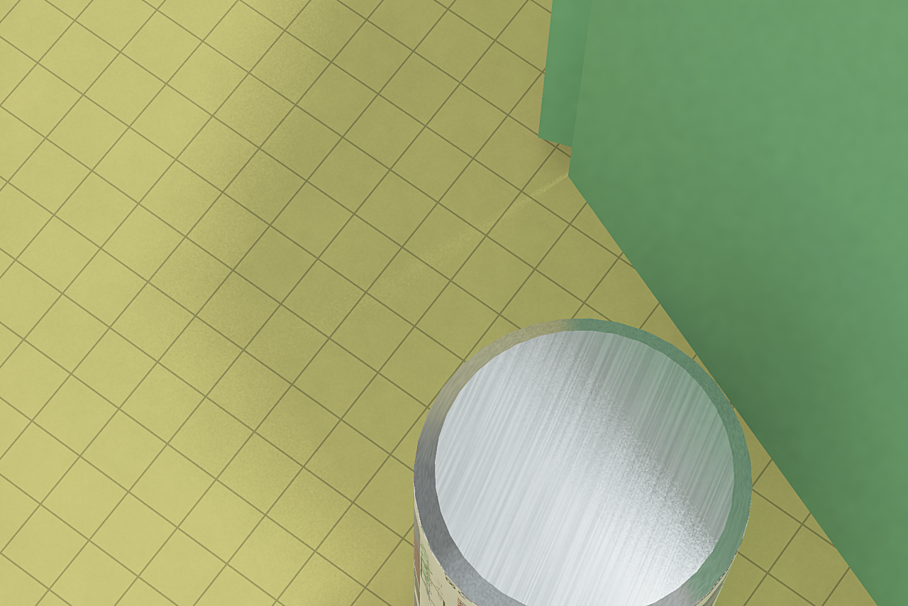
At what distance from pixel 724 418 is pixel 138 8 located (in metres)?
0.234

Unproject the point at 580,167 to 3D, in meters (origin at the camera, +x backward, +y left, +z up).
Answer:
(-0.652, -0.031, 0.033)

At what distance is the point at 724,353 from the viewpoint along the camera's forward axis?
2.060 feet

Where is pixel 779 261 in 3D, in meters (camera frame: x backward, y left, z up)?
(-0.557, -0.069, 0.009)

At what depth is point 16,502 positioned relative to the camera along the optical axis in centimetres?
63.4

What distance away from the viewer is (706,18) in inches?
20.41

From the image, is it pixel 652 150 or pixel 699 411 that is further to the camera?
pixel 652 150

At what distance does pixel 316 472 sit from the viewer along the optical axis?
63.8 centimetres

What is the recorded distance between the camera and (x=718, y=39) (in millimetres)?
519

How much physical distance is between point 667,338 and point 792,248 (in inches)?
4.26

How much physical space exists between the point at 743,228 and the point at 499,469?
0.091 metres

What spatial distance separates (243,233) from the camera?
65.9 cm

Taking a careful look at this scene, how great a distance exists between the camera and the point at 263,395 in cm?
64.4

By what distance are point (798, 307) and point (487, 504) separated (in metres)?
0.094

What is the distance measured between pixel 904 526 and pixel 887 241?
103 millimetres

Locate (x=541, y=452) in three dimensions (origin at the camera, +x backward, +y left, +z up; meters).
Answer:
(-0.513, -0.017, -0.029)

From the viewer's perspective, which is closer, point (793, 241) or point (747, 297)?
point (793, 241)

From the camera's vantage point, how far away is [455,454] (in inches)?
20.17

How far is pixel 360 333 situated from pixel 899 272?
185 mm

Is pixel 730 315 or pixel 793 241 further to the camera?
pixel 730 315

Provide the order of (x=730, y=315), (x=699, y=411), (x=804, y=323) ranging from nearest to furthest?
(x=699, y=411) → (x=804, y=323) → (x=730, y=315)

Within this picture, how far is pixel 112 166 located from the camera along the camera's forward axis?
66.5cm

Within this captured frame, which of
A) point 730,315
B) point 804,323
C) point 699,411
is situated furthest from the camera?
point 730,315
